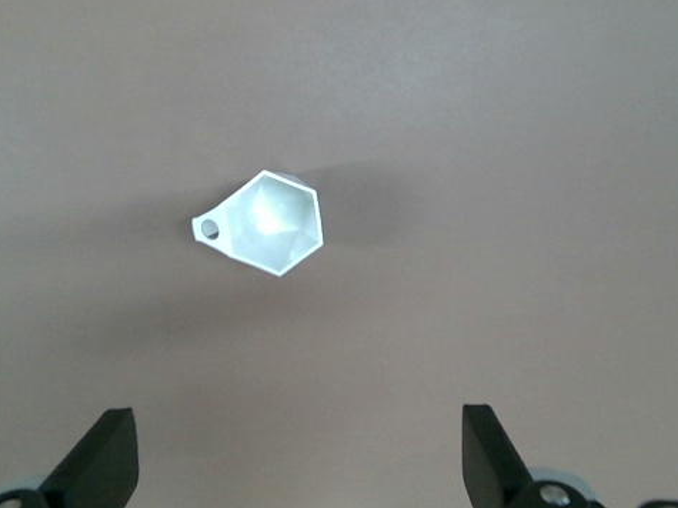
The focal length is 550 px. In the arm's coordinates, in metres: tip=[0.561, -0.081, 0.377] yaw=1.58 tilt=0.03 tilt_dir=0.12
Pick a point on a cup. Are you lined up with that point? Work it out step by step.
Cup: pixel (260, 224)
Spot straight below the gripper: (319, 224)
Error right in the picture ≈ -0.056 m
Error up in the picture ≈ -0.001 m
Picture right, in the arm's axes = (cos(yaw), sin(yaw)) = (cos(1.58), sin(1.58)) = (-0.009, 1.000)
Picture up, in the arm's axes = (-sin(yaw), cos(yaw)) = (-1.000, -0.009)
Move = error right · picture right + error up · picture up = -0.056 · (-0.009, 1.000) + (-0.001) · (-1.000, -0.009) = (0.002, -0.056) m
Goal = tip + move = (0.561, -0.081) + (0.002, -0.056) = (0.563, -0.137) m
Distance to move = √(0.002² + (-0.056)²) = 0.056 m
Lined up (within 0.02 m)? 0.056 ≥ 0.02, so no
